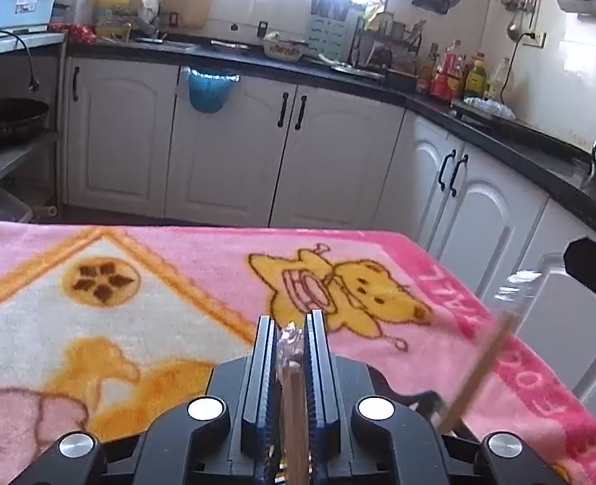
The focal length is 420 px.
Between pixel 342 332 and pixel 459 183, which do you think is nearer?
pixel 342 332

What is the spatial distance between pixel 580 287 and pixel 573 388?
0.609 ft

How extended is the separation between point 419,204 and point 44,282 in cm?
115.4

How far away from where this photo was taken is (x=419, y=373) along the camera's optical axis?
40.4cm

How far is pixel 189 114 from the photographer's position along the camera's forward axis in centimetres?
136.9

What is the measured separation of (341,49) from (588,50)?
1.119 m

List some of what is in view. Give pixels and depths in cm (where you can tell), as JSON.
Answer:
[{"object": "pink bear blanket", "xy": [17, 316], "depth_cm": 33.6}, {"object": "wooden chopstick", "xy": [479, 376]}, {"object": "wrapped wooden utensil", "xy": [295, 450]}]

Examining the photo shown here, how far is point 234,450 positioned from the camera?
0.071 metres

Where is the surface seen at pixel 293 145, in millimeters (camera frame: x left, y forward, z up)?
(14, 1475, 350)

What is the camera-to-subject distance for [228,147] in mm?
1448

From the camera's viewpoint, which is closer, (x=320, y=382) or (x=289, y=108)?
(x=320, y=382)

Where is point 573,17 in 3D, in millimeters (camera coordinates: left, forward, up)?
(-1110, 1206, 881)

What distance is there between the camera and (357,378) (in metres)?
0.094

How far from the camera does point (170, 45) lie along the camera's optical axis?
53.94 inches

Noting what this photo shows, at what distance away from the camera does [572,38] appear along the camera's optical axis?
4.026 feet

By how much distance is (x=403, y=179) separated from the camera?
1443 mm

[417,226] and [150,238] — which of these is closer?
[150,238]

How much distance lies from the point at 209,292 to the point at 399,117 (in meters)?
1.234
